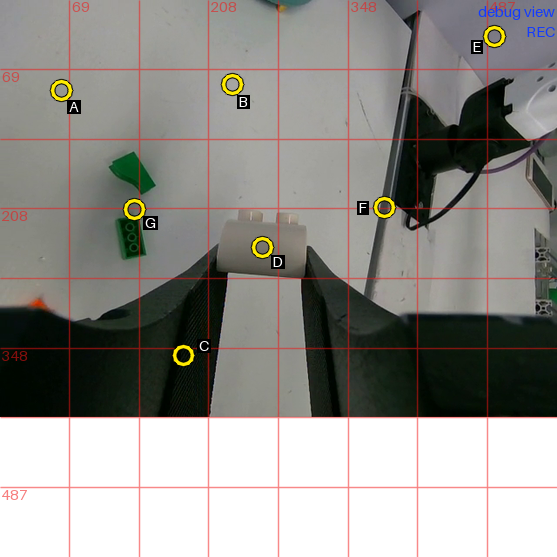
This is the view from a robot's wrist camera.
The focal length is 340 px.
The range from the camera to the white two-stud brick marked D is 12 centimetres.
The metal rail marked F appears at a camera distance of 46 centimetres.
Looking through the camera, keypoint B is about 35 centimetres away.
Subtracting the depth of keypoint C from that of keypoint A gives 18 centimetres.
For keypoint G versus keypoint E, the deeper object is keypoint E.
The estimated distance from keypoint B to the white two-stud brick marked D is 27 centimetres.
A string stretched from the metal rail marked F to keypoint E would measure 42 centimetres.
